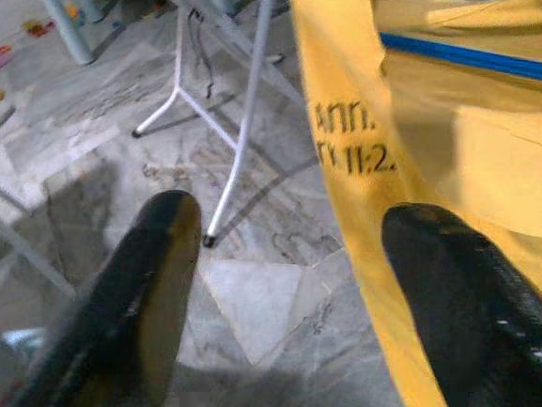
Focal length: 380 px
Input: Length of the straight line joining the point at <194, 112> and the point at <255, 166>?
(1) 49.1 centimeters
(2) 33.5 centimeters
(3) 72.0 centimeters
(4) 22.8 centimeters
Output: (2)
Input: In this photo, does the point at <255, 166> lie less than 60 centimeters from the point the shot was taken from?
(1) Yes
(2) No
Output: (2)
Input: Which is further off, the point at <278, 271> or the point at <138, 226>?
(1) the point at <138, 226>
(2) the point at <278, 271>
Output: (2)
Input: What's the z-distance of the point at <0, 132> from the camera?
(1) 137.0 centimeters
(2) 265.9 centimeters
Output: (1)
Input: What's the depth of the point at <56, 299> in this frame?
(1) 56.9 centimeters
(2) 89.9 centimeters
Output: (2)
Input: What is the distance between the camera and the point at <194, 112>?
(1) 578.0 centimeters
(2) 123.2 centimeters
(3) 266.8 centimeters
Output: (2)
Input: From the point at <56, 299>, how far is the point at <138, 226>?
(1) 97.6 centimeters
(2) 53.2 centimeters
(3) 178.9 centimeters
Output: (1)
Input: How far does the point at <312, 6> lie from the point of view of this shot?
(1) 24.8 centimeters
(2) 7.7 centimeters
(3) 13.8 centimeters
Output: (1)
